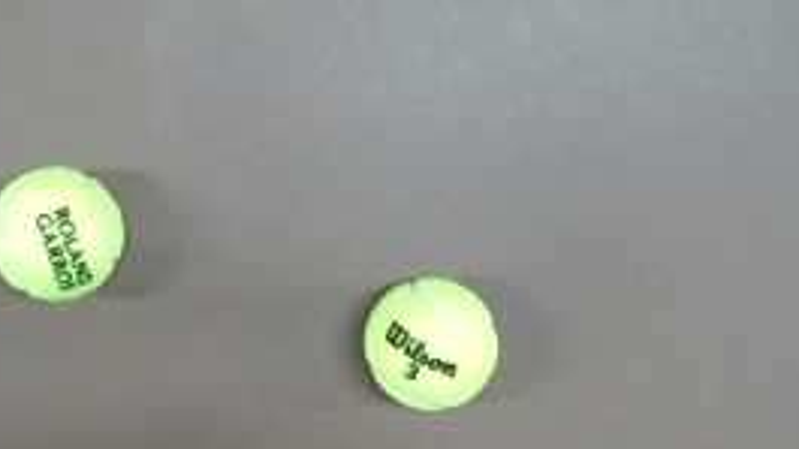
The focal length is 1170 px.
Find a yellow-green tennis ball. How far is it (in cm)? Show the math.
Pixel: (52, 221)
Endpoints: (57, 167), (57, 299)
Apparent size = 299 - 167 = 132 px
True size ≈ 6.6 cm
Distance from the camera = focal length × true size / apparent size = 1170 × 6.6 / 132 = 58.5 cm
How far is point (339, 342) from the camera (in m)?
0.64
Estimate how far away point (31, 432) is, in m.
0.64
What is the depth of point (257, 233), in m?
0.63
